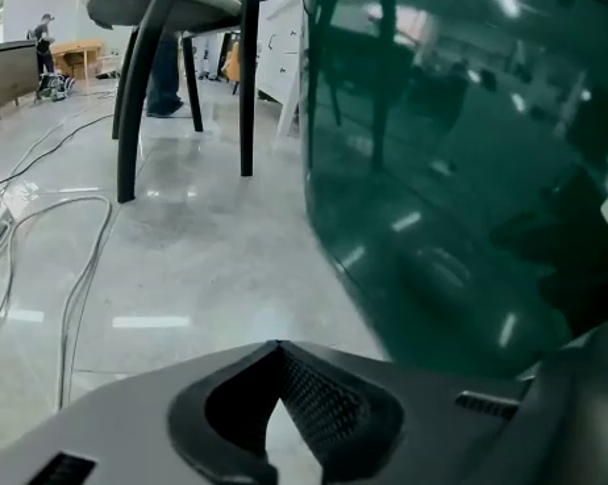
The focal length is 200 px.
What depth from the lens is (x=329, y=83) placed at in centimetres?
26.9

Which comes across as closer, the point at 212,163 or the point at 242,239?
the point at 242,239

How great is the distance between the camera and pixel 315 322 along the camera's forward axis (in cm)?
29.7

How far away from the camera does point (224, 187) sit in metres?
0.461

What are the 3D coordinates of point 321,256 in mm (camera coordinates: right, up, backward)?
(36, -29, -403)

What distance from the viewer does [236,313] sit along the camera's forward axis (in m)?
0.261

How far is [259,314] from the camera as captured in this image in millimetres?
273

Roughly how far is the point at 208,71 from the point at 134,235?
13.678 ft

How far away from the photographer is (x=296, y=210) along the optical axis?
19.28 inches

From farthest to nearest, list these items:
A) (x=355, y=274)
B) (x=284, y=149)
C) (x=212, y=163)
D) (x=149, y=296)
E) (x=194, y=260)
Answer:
(x=284, y=149) → (x=212, y=163) → (x=355, y=274) → (x=194, y=260) → (x=149, y=296)

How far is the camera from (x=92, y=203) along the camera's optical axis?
0.277 metres

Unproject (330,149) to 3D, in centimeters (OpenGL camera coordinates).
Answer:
(4.8, 15.7, -31.9)

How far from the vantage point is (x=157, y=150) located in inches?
19.39

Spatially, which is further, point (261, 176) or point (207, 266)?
point (261, 176)

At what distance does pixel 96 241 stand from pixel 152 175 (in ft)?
0.796

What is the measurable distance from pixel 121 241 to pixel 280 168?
0.510 m

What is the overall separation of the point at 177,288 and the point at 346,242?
0.290 metres
